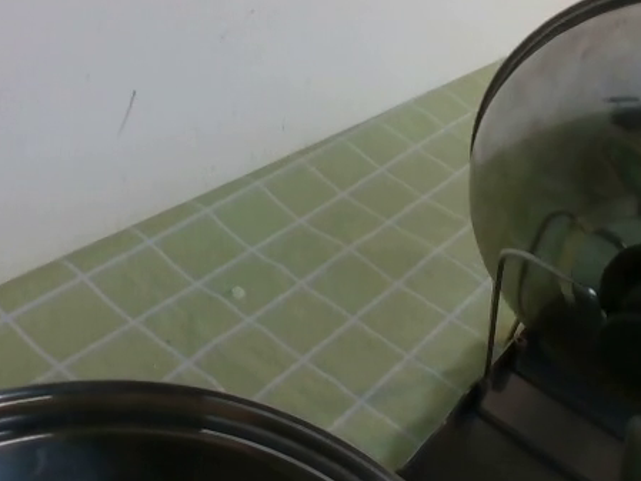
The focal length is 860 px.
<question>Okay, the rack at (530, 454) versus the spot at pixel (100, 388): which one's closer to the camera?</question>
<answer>The spot at pixel (100, 388)</answer>
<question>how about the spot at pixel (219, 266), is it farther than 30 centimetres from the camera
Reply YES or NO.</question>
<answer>YES</answer>
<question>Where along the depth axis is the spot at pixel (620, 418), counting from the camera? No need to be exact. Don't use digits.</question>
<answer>Fifty-two centimetres</answer>
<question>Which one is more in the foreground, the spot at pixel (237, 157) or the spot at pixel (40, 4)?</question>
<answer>The spot at pixel (40, 4)</answer>
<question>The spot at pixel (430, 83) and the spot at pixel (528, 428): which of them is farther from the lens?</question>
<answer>The spot at pixel (430, 83)</answer>
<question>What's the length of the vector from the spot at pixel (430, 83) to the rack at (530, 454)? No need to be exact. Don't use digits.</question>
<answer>Thirty-seven centimetres</answer>
